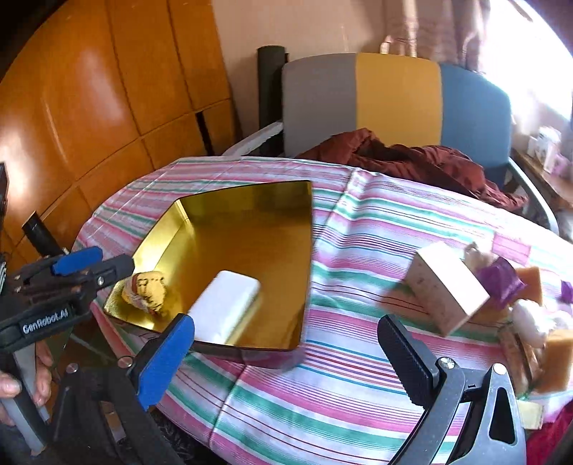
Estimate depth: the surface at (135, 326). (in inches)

7.9 in

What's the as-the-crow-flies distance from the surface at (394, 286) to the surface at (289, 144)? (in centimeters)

99.0 cm

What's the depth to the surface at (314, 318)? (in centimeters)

23.8 cm

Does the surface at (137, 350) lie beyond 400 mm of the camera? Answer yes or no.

no

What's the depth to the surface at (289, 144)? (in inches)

40.8 in

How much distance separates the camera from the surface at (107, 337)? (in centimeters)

25.2 cm

